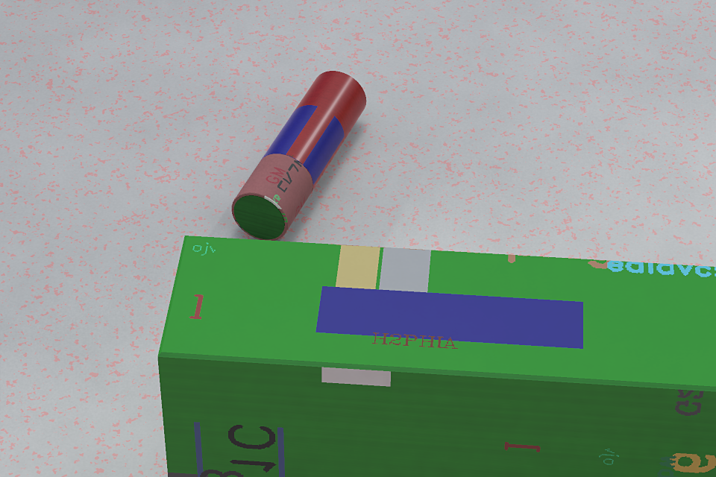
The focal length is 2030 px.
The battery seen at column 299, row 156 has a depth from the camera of 61 centimetres.
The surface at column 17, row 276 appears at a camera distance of 60 centimetres.
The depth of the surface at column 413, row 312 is 46 centimetres.
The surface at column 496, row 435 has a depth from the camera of 46 centimetres.
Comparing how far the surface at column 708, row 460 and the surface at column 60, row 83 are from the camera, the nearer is the surface at column 708, row 460.
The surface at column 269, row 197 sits 60 centimetres from the camera.
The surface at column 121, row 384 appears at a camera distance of 56 centimetres.
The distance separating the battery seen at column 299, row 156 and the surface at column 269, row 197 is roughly 2 centimetres.
